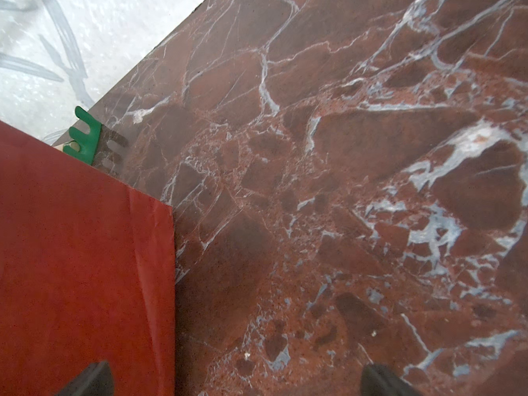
The green-tipped utensil at (85, 139) is the target. How far do I shift sideways and vertically to align? A rough figure will do. left: 218 millimeters, up: 17 millimeters
What distance is the green-tipped utensil at (85, 139) from the camera at? A rough figure will do. around 382 millimeters
